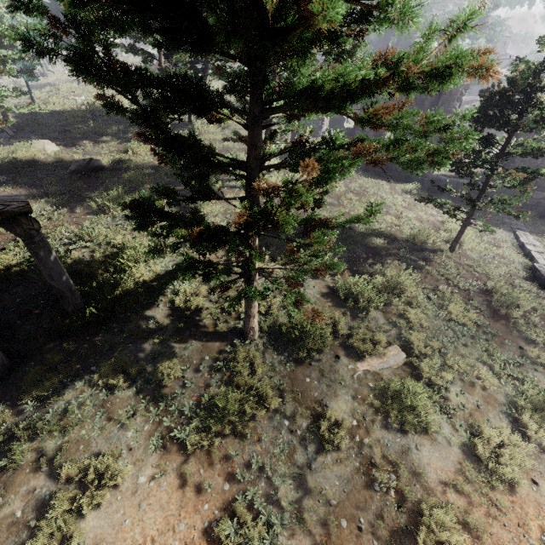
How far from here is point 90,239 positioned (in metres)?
10.5

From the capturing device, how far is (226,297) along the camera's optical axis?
8.82 metres

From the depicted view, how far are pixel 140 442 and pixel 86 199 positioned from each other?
36.6ft

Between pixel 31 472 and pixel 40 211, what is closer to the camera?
pixel 31 472

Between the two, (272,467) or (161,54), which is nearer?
(272,467)

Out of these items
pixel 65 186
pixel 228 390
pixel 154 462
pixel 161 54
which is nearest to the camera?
pixel 154 462

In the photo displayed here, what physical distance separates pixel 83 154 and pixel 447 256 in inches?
852

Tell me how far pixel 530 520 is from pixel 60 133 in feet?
94.8

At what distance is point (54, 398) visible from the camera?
586cm

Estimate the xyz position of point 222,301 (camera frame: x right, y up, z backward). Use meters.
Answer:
(-1.59, -0.91, -8.72)

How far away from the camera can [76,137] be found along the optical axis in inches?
755

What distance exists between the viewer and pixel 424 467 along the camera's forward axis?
5512 millimetres

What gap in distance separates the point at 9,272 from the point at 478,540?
13.2 metres

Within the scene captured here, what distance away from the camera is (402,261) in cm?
1178

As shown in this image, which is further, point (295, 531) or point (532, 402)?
point (532, 402)

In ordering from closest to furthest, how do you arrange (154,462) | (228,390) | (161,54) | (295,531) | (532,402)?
(295,531), (154,462), (228,390), (532,402), (161,54)

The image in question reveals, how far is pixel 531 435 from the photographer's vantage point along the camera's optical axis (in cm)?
651

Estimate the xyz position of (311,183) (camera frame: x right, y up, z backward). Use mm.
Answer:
(458, 1053, -3225)

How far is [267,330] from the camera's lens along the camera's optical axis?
26.0ft

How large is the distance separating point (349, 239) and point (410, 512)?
31.7 ft

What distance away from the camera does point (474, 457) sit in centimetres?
587

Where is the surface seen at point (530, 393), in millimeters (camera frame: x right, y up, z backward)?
(7006, -3289, -7387)

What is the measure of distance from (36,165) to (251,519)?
61.9 ft
